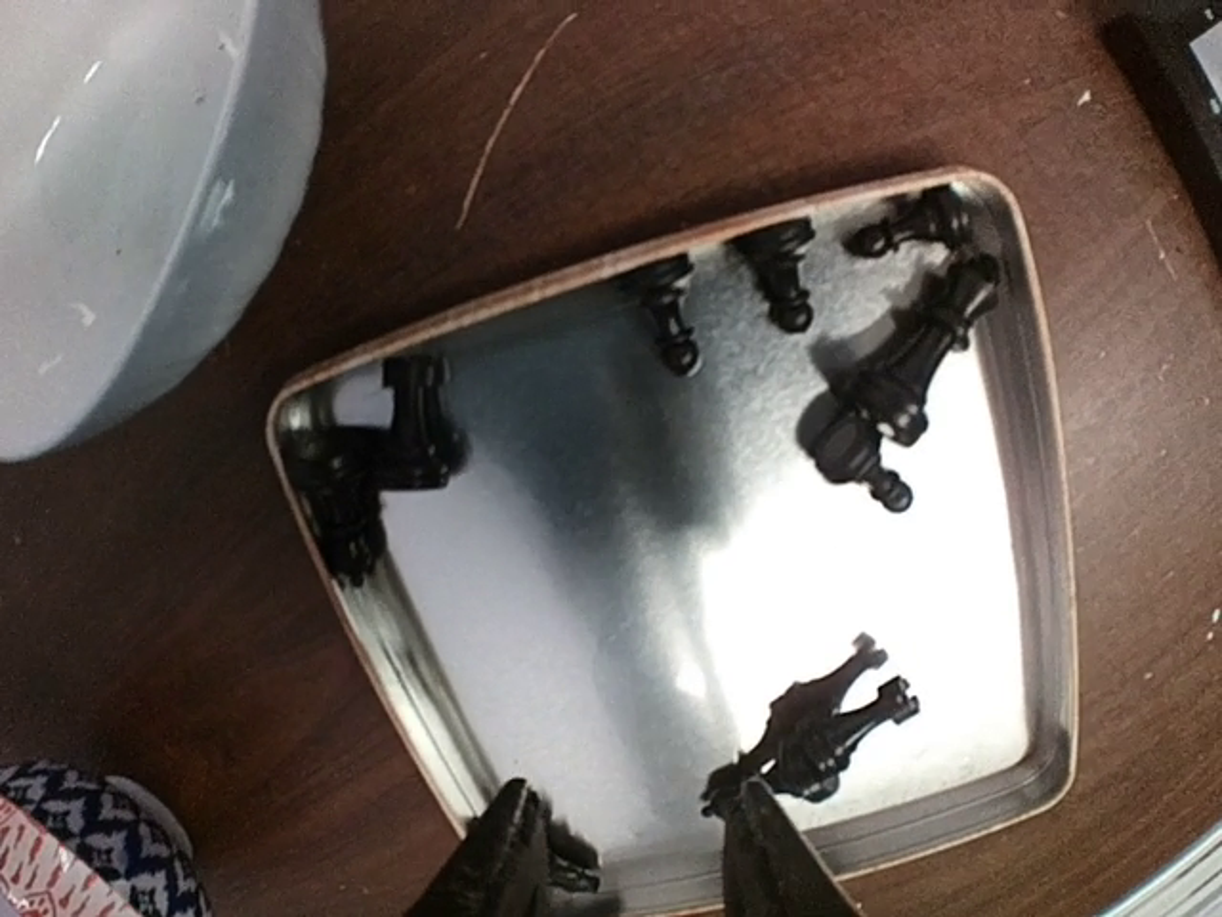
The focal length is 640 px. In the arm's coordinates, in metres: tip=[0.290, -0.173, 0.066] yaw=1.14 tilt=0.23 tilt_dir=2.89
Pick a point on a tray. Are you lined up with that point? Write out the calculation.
Tray: at (583, 621)
Going straight down, the gripper lands at: (644, 651)
Error right in the image ≈ -0.015 m
Error up in the image ≈ 0.008 m
Image right, in the arm's axes = (cos(yaw), sin(yaw)) = (cos(1.14), sin(1.14)) = (0.418, 0.909)
Image up, in the arm's axes = (-sin(yaw), cos(yaw)) = (-0.909, 0.418)
Move = error right × image right + error up × image up = -0.015 × (0.418, 0.909) + 0.008 × (-0.909, 0.418) = (-0.014, -0.010) m
New position = tip + move = (0.290, -0.173) + (-0.014, -0.010) = (0.276, -0.183) m
Length of the move = √((-0.014)² + (-0.010)²) = 0.017 m
Lined up (within 0.02 m)? 0.017 < 0.02, so yes
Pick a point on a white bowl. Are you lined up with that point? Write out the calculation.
White bowl: at (163, 119)
Going straight down, the gripper lands at: (644, 651)
Error right in the image ≈ -0.115 m
Error up in the image ≈ 0.131 m
Image right, in the arm's axes = (cos(yaw), sin(yaw)) = (cos(1.14), sin(1.14)) = (0.418, 0.909)
Image up, in the arm's axes = (-sin(yaw), cos(yaw)) = (-0.909, 0.418)
Move = error right × image right + error up × image up = -0.115 × (0.418, 0.909) + 0.131 × (-0.909, 0.418) = (-0.167, -0.050) m
New position = tip + move = (0.290, -0.173) + (-0.167, -0.050) = (0.123, -0.223) m
Length of the move = √((-0.167)² + (-0.050)²) = 0.174 m
Lined up (within 0.02 m)? 0.174 ≥ 0.02, so no
